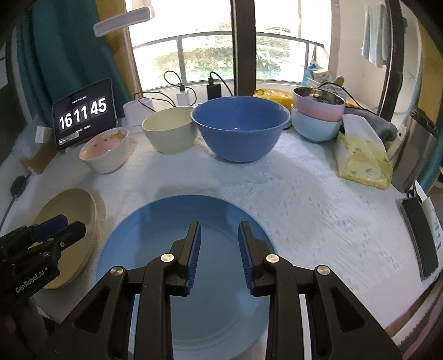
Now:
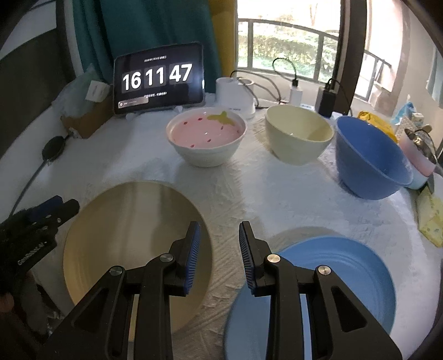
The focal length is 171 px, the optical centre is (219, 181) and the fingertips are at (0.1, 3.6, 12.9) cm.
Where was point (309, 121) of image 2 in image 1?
[182, 115]
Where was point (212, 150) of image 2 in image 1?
[100, 158]
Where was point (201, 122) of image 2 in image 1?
[106, 142]
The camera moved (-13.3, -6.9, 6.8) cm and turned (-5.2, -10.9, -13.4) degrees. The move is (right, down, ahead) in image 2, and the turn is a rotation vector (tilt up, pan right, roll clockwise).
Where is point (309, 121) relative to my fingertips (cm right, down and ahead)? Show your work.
Same point in image 1: (182, 115)
Lens distortion: too large to triangulate
Depth by eye ≈ 27.0 cm
Right of the camera ≈ 16.8 cm
Down from the camera ≈ -11.1 cm
Offset = (right, down, depth) − fingertips = (16.8, -11.1, 27.0) − (0.1, 3.6, 12.9) = (16.7, -14.7, 14.1) cm
Would the fingertips close on that exact spot? no
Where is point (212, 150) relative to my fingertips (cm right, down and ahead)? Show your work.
Same point in image 1: (100, 158)
Lens distortion: too large to triangulate
Depth by eye ≈ 20.6 cm
Right of the camera = (x − centre x) × depth ÷ focal length = (212 − 219) × 20.6 ÷ 171 = -0.8 cm
Down from the camera = (y − centre y) × depth ÷ focal length = (150 − 181) × 20.6 ÷ 171 = -3.7 cm
Offset = (right, down, depth) − fingertips = (-0.8, -3.7, 20.6) − (0.1, 3.6, 12.9) = (-0.9, -7.3, 7.7) cm
Would the fingertips close on that exact spot? no
